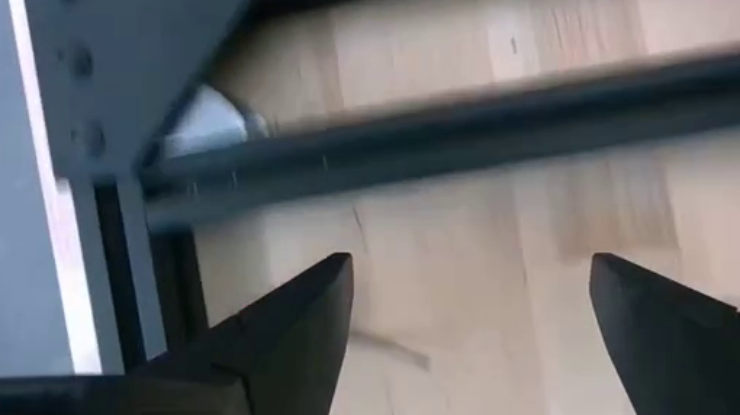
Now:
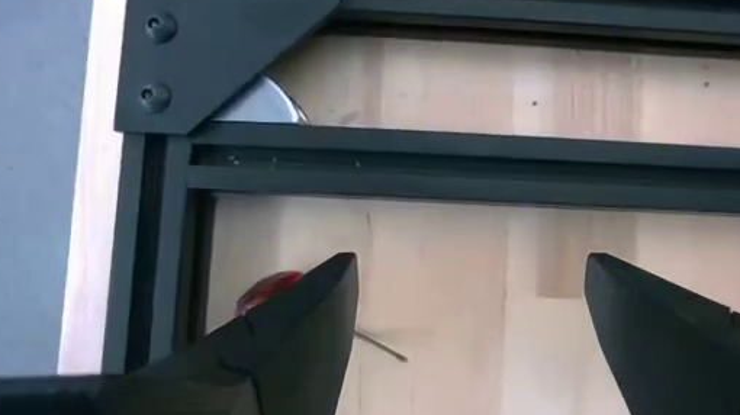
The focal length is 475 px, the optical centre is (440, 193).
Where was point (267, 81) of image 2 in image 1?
[207, 90]
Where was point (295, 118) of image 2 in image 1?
[243, 128]
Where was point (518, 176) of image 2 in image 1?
[506, 133]
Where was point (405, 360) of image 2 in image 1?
[428, 360]
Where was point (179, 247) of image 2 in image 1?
[156, 291]
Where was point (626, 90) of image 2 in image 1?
[618, 3]
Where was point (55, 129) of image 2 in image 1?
[16, 191]
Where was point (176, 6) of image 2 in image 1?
[84, 33]
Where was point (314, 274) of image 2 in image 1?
on the gripper
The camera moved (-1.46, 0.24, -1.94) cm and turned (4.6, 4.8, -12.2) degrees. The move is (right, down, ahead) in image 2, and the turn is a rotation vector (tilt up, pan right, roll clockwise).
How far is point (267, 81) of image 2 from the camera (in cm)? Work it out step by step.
In image 1: (207, 90)
Lens distortion: small
With the camera's turn undone = (207, 90) rotated by (-4.6, -4.8, 12.2) degrees = (185, 73)
Disparity in x = 185 − 267 = -82 px
Pixels from centre = 185 − 440 = -255 px
Depth = (focal length × move right − pixels from centre × move ahead) / disparity = (475 × (-1.46) − (-255) × (-1.94)) / (-82) = (-693.5 − 494.7) / (-82) = -1188.2 / (-82) = 14.5 cm
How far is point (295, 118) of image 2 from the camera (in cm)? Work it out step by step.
In image 1: (243, 128)
Lens distortion: small
With the camera's turn undone = (243, 128) rotated by (-4.6, -4.8, 12.2) degrees = (212, 119)
Disparity in x = 212 − 295 = -83 px
Pixels from centre = 212 − 440 = -228 px
Depth = (focal length × move right − pixels from centre × move ahead) / disparity = (475 × (-1.46) − (-228) × (-1.94)) / (-83) = (-693.5 − 442.32) / (-83) = -1135.82 / (-83) = 13.7 cm
